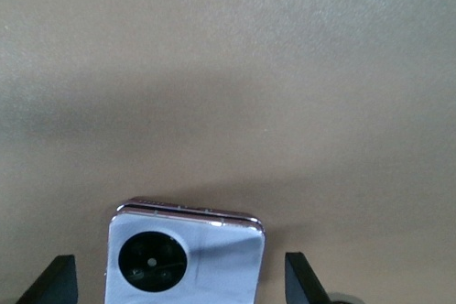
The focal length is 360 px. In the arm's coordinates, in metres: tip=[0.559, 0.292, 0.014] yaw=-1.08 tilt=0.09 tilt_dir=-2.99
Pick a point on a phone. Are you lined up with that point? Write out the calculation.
Phone: pixel (183, 271)
Where the gripper would land: (181, 258)
Gap right in the image ≈ 0.001 m
Gap up in the image ≈ -0.007 m
Image right, in the arm's axes = (cos(yaw), sin(yaw)) = (cos(-1.08), sin(-1.08)) = (0.471, -0.882)
Image up, in the arm's axes = (-sin(yaw), cos(yaw)) = (0.882, 0.471)
Move = gap right * image right + gap up * image up = 0.001 * (0.471, -0.882) + (-0.007) * (0.882, 0.471) = (-0.006, -0.004) m
Target = tip + move = (0.559, 0.292) + (-0.006, -0.004) = (0.553, 0.288) m
Distance to move = sqrt((-0.006)^2 + (-0.004)^2) = 0.007 m
Lined up (within 0.02 m)? 0.007 < 0.02, so yes
